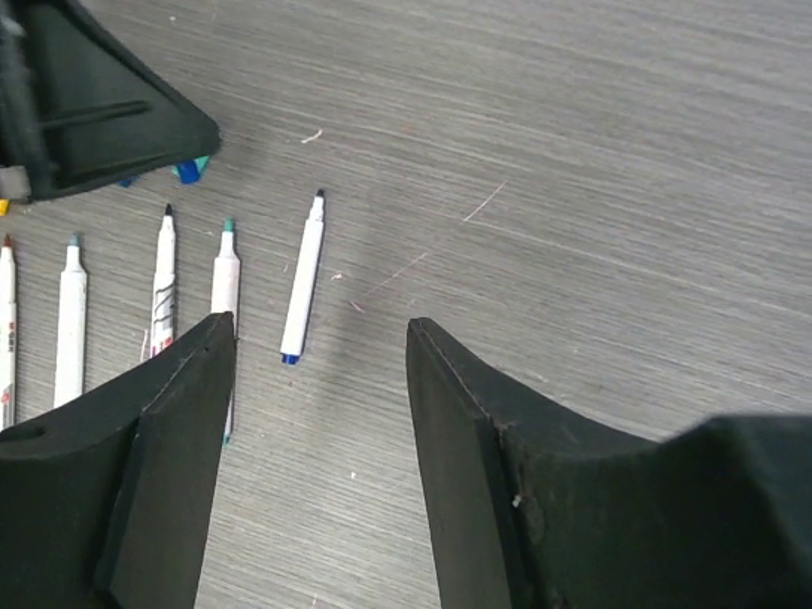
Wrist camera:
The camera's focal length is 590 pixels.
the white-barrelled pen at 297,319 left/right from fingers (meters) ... 0.013 left
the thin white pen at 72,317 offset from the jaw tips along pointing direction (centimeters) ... 8.4
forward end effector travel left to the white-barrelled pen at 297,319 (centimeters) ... 7.9
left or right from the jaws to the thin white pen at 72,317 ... left
